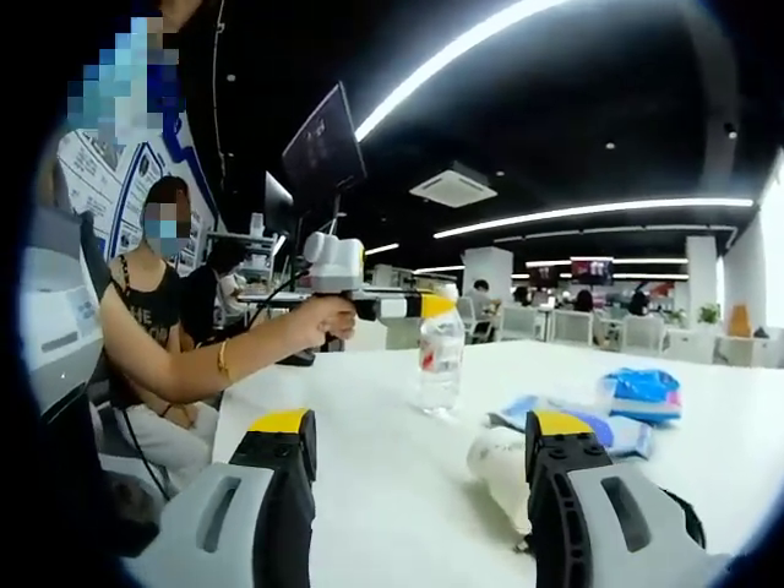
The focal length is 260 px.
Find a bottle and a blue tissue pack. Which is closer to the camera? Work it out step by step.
Bottle: pixel (442, 333), depth ≈ 34.4 cm
Blue tissue pack: pixel (616, 441), depth ≈ 19.3 cm
Depths: 19.3 < 34.4
Answer: blue tissue pack
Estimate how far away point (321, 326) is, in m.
0.31
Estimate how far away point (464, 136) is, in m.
2.47
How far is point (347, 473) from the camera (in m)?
0.19
